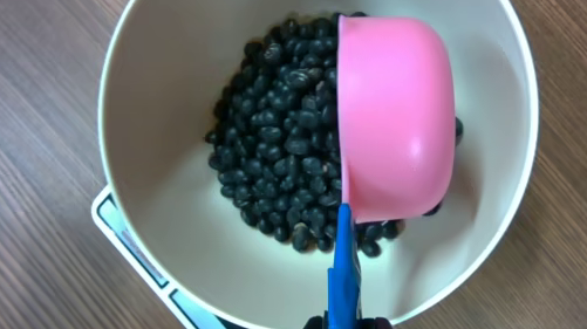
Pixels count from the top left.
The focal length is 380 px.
In the real scene, the pink scoop located at <395, 86> and the bowl located at <186, 27> are separated by 108 millimeters, point to point.
The longest side of the pink scoop located at <395, 86> is approximately 70 millimeters.
To grasp the pink scoop located at <395, 86>, the gripper must open about 38 millimeters.
Comparing the pink scoop located at <395, 86> and the bowl located at <186, 27>, the more distant object is the bowl.
